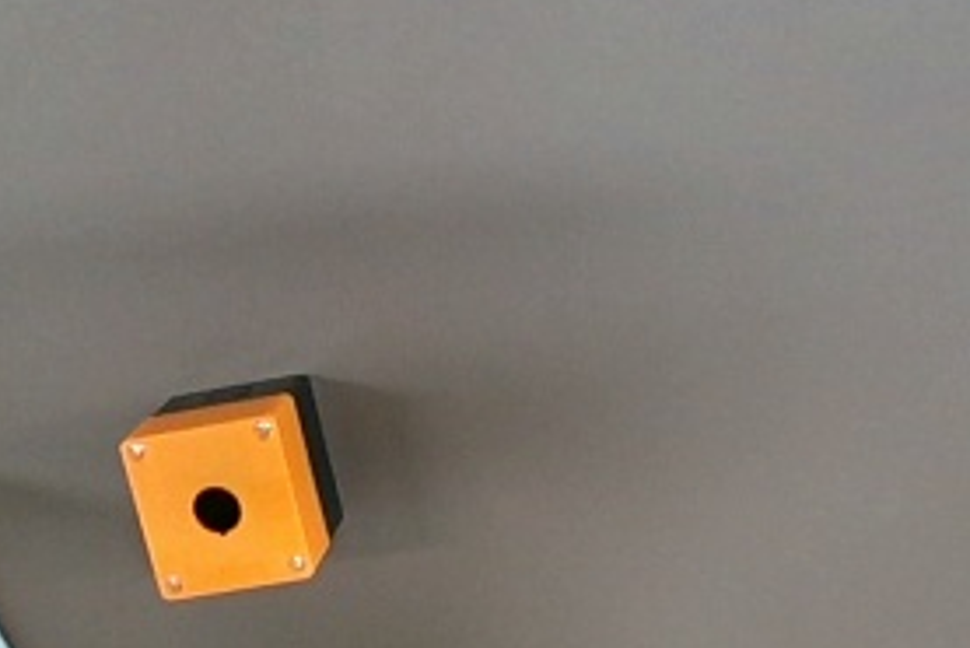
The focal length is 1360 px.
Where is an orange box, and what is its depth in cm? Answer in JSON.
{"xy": [225, 464], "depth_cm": 59.3}
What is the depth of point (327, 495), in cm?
64.0
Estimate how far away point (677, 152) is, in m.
0.62
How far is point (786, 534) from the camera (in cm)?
65.7
